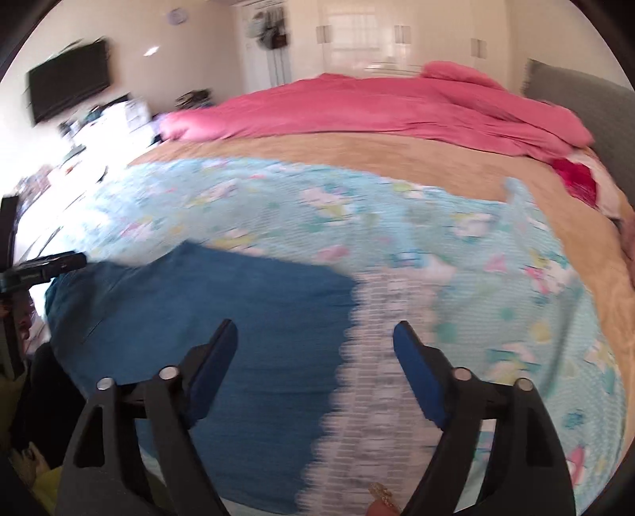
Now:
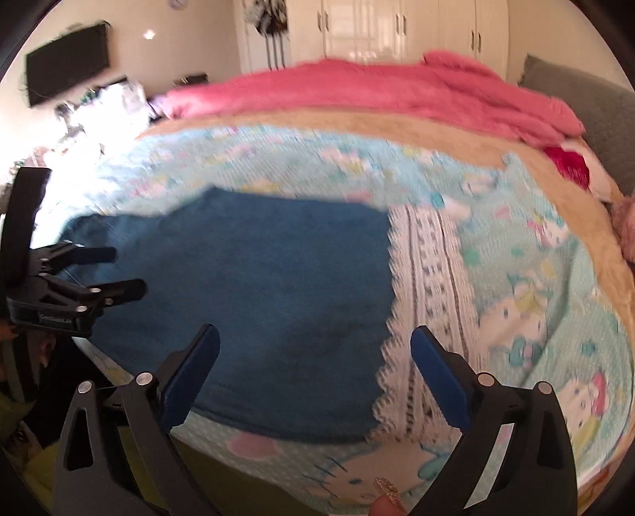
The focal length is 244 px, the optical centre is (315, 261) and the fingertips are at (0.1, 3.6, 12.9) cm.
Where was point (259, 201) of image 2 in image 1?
[228, 258]
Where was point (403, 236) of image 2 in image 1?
[365, 313]
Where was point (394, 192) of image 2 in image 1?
[372, 245]
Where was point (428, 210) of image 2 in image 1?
[402, 279]
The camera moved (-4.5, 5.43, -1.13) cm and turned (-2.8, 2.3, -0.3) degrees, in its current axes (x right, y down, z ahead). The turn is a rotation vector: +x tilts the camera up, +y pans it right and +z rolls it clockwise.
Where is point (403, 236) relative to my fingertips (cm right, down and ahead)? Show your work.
Match in image 1: (365, 313)
Lens distortion: small
Without the rotation = (365, 313) rotated by (2.8, -2.3, 0.3) degrees = (354, 301)
Disparity in y = 301 - 236 = 65 px
Pixels from centre = 301 - 261 = 40 px
Depth = (focal length * move down - pixels from centre * move ahead) / disparity = (244 * 5.43 - 40 * (-1.13)) / 65 = (1324.92 - (-45.2)) / 65 = 1370.12 / 65 = 21.1 cm
Right of the camera ≈ 8.0 cm
Down from the camera ≈ -2.3 cm
From the fingertips = (right, down, depth) - fingertips = (8.0, -2.3, 21.1) - (0.1, 3.6, 12.9) = (7.9, -5.9, 8.2) cm
Between the fingers? no
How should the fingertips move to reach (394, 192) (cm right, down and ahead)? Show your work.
Match in image 1: (372, 245)
Lens distortion: too large to triangulate
Estimated depth ≈ 29.1 cm
Right of the camera ≈ 10.1 cm
Down from the camera ≈ -8.7 cm
From the fingertips = (right, down, depth) - fingertips = (10.1, -8.7, 29.1) - (0.1, 3.6, 12.9) = (10.0, -12.3, 16.2) cm
Between the fingers? no
